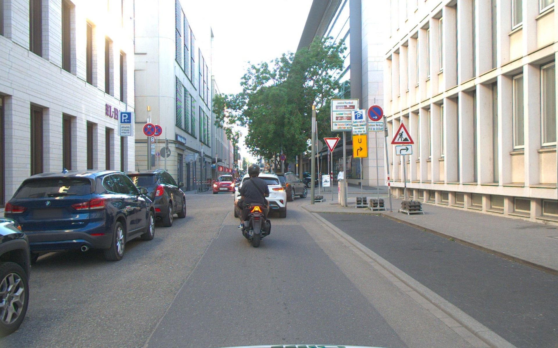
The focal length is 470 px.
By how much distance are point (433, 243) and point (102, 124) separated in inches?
631

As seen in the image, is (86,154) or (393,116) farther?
(393,116)

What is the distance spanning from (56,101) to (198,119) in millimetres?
40776

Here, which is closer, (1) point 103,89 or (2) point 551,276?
(2) point 551,276

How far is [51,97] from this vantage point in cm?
1572

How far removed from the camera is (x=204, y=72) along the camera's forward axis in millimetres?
63752

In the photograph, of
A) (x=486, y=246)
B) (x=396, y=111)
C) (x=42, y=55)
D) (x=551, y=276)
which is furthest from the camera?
(x=396, y=111)

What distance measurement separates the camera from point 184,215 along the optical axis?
53.4 feet

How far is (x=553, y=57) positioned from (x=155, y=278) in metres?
10.4

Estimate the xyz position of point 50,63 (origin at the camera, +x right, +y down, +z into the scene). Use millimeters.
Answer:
(-7752, -3422, 15602)

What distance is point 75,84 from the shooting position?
703 inches

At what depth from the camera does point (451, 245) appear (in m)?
9.62

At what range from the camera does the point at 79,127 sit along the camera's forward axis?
59.5 ft

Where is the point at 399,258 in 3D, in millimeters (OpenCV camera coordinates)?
(2111, 1517, 8517)

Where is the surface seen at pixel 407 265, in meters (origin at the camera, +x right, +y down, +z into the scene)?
(2.06, 1.51, 7.84)

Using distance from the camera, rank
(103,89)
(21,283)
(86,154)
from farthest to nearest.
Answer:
(103,89) → (86,154) → (21,283)

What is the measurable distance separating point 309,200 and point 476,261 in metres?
18.2

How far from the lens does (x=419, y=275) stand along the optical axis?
23.4ft

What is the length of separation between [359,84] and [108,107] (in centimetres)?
2891

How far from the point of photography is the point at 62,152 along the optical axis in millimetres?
16492

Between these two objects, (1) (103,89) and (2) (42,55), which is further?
(1) (103,89)

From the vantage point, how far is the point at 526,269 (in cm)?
717

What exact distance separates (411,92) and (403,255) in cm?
1373
